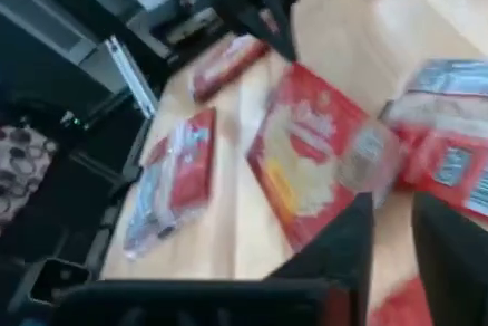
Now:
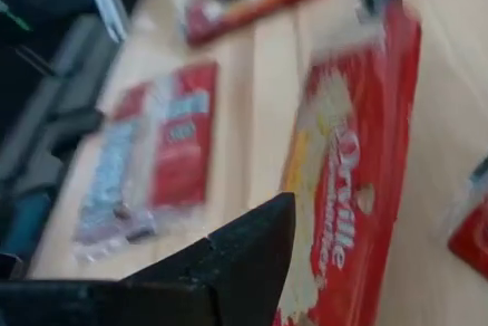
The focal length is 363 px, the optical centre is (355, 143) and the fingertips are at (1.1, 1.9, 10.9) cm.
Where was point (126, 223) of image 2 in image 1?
[156, 226]
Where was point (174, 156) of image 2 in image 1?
[186, 173]
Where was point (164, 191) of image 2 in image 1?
[179, 197]
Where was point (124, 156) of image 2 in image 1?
[154, 185]
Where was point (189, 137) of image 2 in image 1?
[197, 159]
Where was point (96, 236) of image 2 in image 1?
[137, 241]
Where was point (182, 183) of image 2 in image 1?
[191, 189]
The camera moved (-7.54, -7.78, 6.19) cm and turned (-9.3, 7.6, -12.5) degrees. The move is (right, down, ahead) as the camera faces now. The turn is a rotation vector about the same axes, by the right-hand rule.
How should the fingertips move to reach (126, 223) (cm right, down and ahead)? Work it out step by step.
Same point in image 1: (156, 226)
Lens distortion: small
Without the rotation = (156, 226) rotated by (9.3, -7.6, 12.5) degrees = (84, 117)
Disparity in y = 117 − 223 = -106 px
Pixels from centre = 117 − 143 = -26 px
Depth = (focal length × move down − pixels from centre × move ahead) ÷ disparity = (363 × (-7.78) − (-26) × 6.19) ÷ (-106) = (-2824.14 − (-160.94)) ÷ (-106) = -2663.2 ÷ (-106) = 25.1 cm
Right of the camera ≈ -16.0 cm
Down from the camera ≈ 5.6 cm
Offset = (right, down, depth) − fingertips = (-16.0, 5.6, 25.1) − (1.1, 1.9, 10.9) = (-17.1, 3.7, 14.2) cm
Is that point where the fingertips would close? no
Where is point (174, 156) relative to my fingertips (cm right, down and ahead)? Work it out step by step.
Same point in image 1: (186, 173)
Lens distortion: small
Without the rotation = (186, 173) rotated by (9.3, -7.6, 12.5) degrees = (126, 68)
Disparity in y = 68 − 156 = -88 px
Pixels from centre = 68 − 143 = -75 px
Depth = (focal length × move down − pixels from centre × move ahead) ÷ disparity = (363 × (-7.78) − (-75) × 6.19) ÷ (-88) = (-2824.14 − (-464.25)) ÷ (-88) = -2359.89 ÷ (-88) = 26.8 cm
Right of the camera = (x − centre x) × depth ÷ focal length = (174 − 355) × 26.8 ÷ 363 = -13.4 cm
Down from the camera = (y − centre y) × depth ÷ focal length = (156 − 143) × 26.8 ÷ 363 = 1.0 cm
Offset = (right, down, depth) − fingertips = (-13.4, 1.0, 26.8) − (1.1, 1.9, 10.9) = (-14.5, -0.9, 15.9) cm
Is that point where the fingertips would close? no
